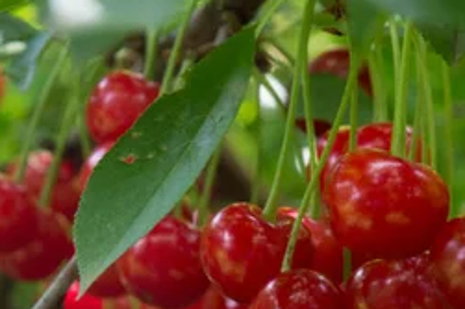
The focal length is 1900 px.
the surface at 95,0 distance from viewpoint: 23.0 centimeters
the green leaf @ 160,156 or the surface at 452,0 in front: The surface at 452,0
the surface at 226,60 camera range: 32.0 centimeters
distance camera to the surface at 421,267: 32.2 centimeters
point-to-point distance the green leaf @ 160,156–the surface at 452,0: 8.4 centimeters
